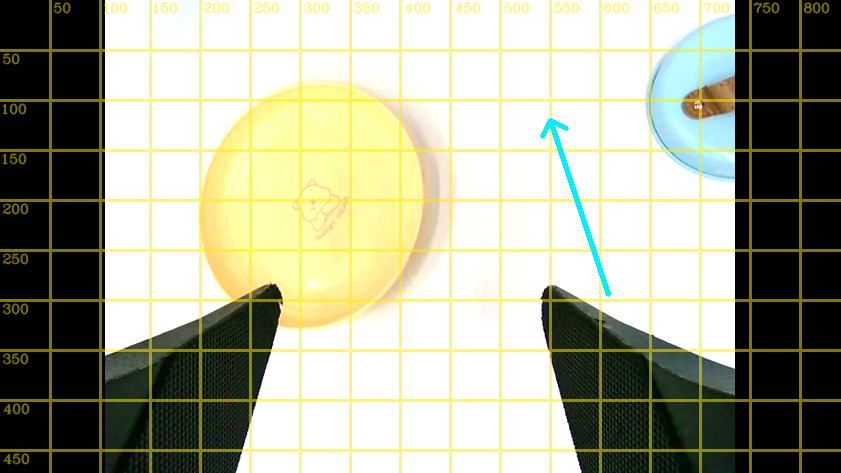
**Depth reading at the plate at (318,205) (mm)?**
362 millimetres from the camera.

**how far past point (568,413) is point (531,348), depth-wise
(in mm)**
185 millimetres farther.

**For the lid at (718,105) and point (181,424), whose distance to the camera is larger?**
The lid at (718,105).

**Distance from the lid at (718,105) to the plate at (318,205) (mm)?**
Close to 289 millimetres.

